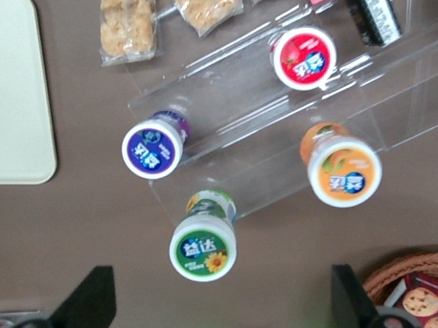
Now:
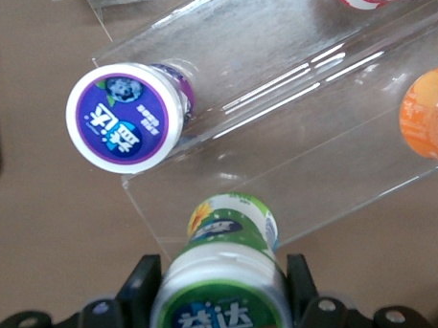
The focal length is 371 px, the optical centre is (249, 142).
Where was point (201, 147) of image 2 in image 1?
[193, 163]
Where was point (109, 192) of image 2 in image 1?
[133, 185]
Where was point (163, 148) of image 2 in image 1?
[172, 165]
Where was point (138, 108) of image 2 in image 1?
[159, 146]
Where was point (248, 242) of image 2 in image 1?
[216, 214]
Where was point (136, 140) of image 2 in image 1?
[158, 161]
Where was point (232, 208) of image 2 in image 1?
[209, 198]
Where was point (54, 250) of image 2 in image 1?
[94, 223]
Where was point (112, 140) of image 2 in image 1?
[145, 161]
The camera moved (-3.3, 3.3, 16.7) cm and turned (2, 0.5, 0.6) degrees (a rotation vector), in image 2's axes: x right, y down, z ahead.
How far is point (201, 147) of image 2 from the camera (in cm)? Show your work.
In image 1: (193, 163)
Lens distortion: small
With the camera's turn undone = (193, 163) rotated by (-2, -0.5, -0.6) degrees = (190, 177)
Shift in y = 177 - 147 = 30 px
Pixels from centre = 177 - 142 = 35 px
Depth = (focal length · move down - pixels from centre · move ahead) / shift = (371 · 3.3 - 35 · 16.7) / 30 = (1224.3 - 584.5) / 30 = 639.8 / 30 = 21.3 cm
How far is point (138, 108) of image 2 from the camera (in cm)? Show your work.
In image 1: (159, 146)
Lens distortion: small
With the camera's turn undone = (159, 146) rotated by (-2, -0.5, -0.6) degrees = (156, 160)
Shift in y = 160 - 108 = 52 px
Pixels from centre = 160 - 142 = 18 px
Depth = (focal length · move down - pixels from centre · move ahead) / shift = (371 · 3.3 - 18 · 16.7) / 52 = (1224.3 - 300.6) / 52 = 923.7 / 52 = 17.8 cm
